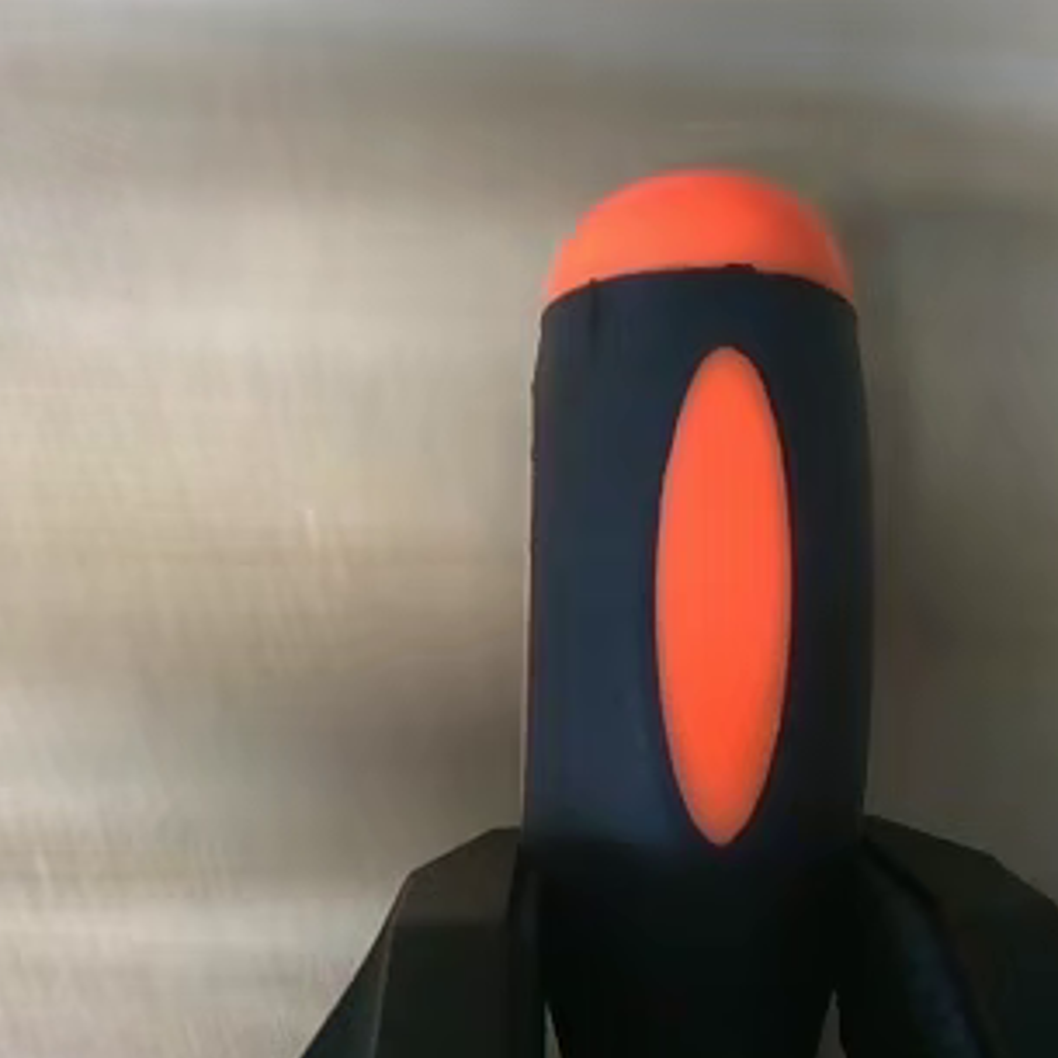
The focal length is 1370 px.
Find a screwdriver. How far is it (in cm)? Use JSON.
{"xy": [698, 771], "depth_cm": 8.4}
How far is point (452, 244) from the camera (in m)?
0.112
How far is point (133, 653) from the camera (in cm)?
10.7
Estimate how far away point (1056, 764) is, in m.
0.110
